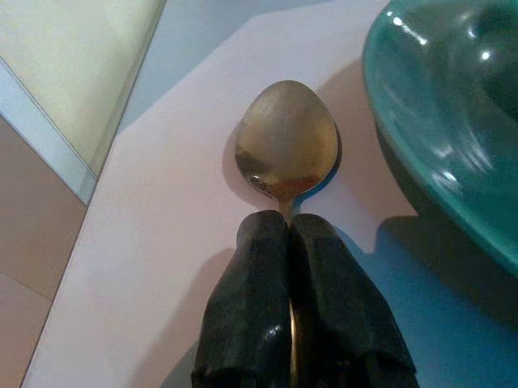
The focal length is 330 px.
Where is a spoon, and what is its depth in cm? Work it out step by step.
Pixel: (286, 141)
Opposite edges: (249, 182), (325, 106)
Size in the image = sqrt((325 - 249)^2 + (182 - 106)^2) = 107 px
True size ≈ 4.3 cm
Distance = focal length * true size / size in the image = 330 * 4.3 / 107 = 13.3 cm
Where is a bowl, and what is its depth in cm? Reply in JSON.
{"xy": [441, 56], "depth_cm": 12.8}
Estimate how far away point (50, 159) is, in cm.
13.6
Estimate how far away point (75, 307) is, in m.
0.105
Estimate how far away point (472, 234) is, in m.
0.065
